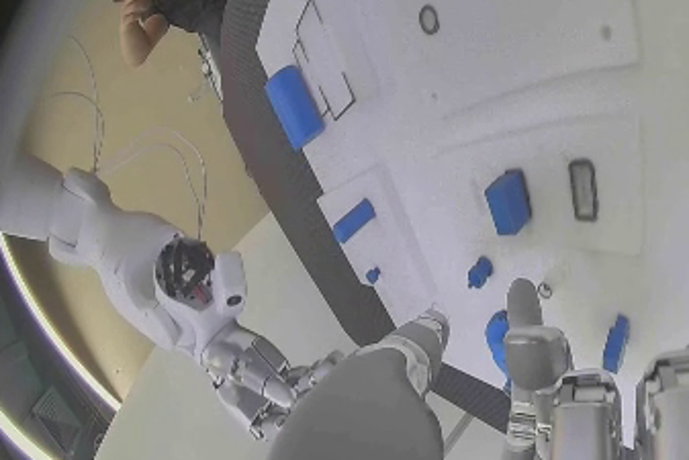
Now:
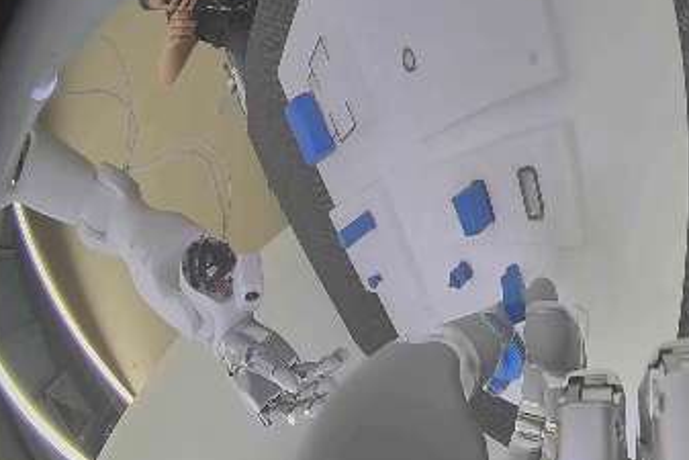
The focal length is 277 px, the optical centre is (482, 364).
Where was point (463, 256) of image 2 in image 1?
[485, 254]
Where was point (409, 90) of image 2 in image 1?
[428, 57]
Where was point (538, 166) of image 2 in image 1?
[597, 160]
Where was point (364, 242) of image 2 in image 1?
[362, 234]
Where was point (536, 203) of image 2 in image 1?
[589, 202]
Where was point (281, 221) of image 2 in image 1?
[261, 209]
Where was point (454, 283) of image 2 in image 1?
[474, 282]
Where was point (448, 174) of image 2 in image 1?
[474, 160]
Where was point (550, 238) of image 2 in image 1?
[602, 242]
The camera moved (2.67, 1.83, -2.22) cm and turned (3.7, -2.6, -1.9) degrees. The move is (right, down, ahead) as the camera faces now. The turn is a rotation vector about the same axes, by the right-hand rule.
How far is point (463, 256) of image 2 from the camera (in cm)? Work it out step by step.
Same point in image 1: (485, 254)
Lens distortion: too large to triangulate
Estimated depth ≈ 21.1 cm
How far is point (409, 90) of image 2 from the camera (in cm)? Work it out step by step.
Same point in image 1: (428, 57)
Lens distortion: too large to triangulate
Estimated depth ≈ 13.6 cm
